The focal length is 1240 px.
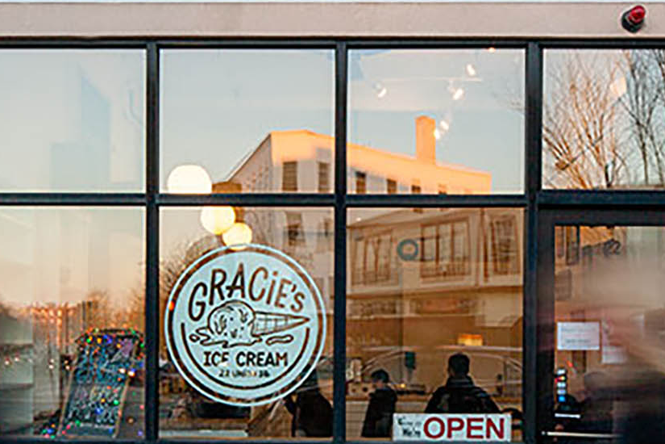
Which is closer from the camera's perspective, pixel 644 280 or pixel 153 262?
pixel 644 280

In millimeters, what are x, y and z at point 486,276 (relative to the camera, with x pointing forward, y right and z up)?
(7282, 903, -317)

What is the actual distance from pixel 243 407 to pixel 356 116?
1834 mm

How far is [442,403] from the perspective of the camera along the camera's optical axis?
24.0 feet

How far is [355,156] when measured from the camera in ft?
23.9

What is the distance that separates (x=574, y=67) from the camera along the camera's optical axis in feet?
23.8

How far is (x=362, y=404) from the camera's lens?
7.33 m

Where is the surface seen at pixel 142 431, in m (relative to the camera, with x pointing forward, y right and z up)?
(7.36, -1.12, -1.23)

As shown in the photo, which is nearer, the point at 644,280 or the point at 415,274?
the point at 644,280

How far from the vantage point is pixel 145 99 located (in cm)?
729

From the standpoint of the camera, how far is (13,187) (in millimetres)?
7382

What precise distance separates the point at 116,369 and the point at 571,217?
9.32 feet

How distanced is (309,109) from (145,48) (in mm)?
1036

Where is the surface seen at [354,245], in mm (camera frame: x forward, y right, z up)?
(7298, 129, -138)

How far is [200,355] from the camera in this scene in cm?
737

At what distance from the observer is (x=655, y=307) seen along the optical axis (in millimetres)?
4432

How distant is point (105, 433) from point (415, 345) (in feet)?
6.27

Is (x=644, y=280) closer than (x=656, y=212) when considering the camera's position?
Yes

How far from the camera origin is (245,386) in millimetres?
7361

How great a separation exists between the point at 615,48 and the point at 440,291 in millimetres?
1752

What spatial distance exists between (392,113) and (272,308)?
1352 millimetres
